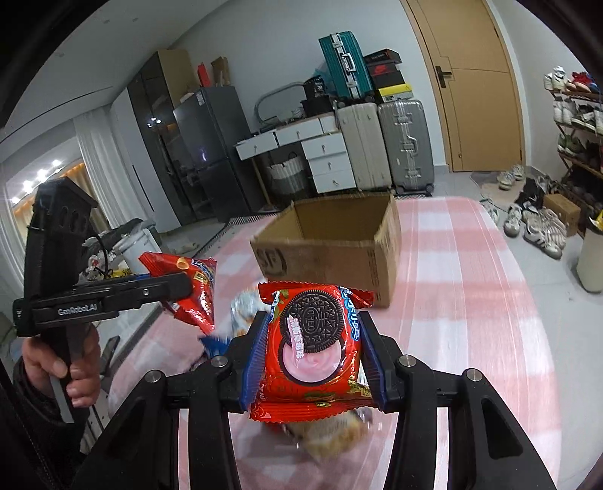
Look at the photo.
Could you estimate how far pixel column 355, row 428 is from the camera? Answer in a sentence. The range from the camera to pixel column 355, row 428 is 0.17 m.
Where in the image can you see any box? column 332, row 248
Which is the more faraway one, pixel column 218, row 218 or pixel column 314, row 119? Answer in a sentence. Of pixel column 218, row 218 and pixel column 314, row 119, the one sitting further away is pixel column 218, row 218.
Could you work out the distance between pixel column 178, row 178 and the red Oreo packet at column 312, row 350? Answer in a sentence. Going straight from pixel column 178, row 178 to the red Oreo packet at column 312, row 350 covers 3.42 m.
